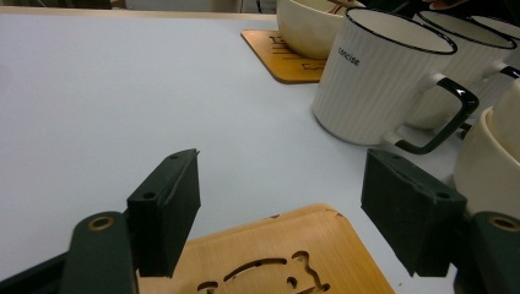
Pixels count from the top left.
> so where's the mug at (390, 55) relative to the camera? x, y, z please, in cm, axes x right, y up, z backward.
(9.2, 6.4, -18.6)
